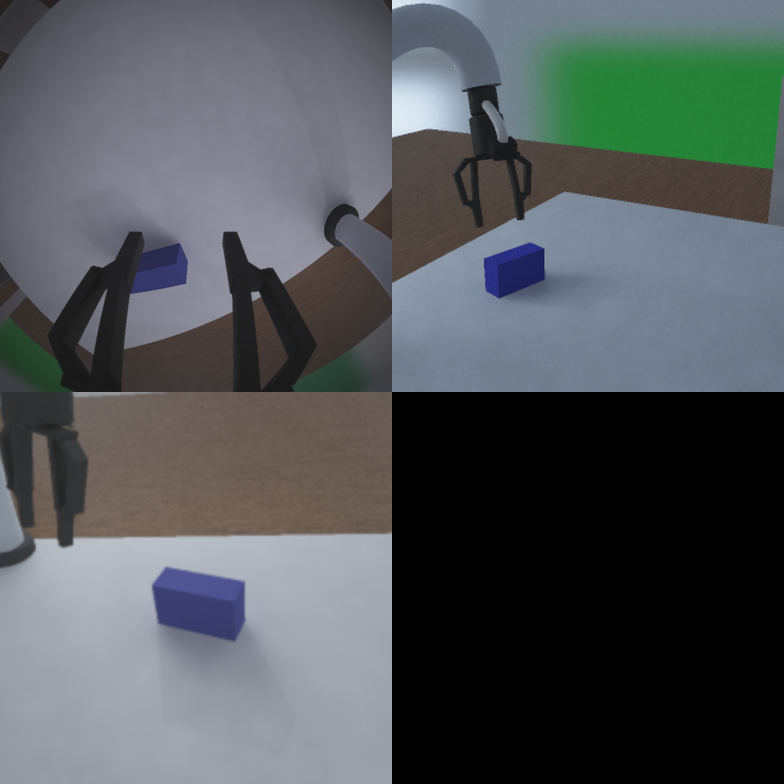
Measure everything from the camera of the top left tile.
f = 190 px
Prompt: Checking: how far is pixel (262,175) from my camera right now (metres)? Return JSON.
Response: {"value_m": 0.296}

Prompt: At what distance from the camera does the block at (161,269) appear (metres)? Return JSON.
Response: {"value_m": 0.269}

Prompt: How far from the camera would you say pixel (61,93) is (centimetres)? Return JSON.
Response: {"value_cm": 25.9}

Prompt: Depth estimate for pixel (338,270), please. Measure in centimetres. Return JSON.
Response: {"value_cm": 141.2}

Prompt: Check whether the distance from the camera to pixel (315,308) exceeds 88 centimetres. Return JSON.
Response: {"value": true}

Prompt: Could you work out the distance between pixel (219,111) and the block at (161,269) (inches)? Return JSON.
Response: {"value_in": 10.1}

